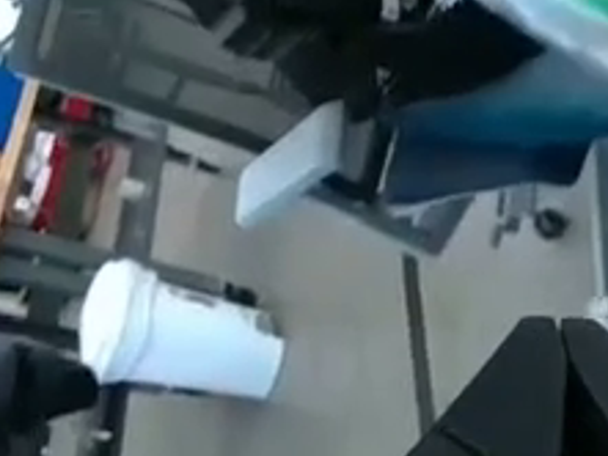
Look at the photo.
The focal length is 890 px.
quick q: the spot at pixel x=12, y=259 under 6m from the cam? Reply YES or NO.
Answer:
YES
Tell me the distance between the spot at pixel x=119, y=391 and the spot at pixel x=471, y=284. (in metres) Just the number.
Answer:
1.56
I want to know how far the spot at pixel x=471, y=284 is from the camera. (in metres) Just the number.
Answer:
2.09
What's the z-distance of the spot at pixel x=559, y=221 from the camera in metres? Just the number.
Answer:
1.84
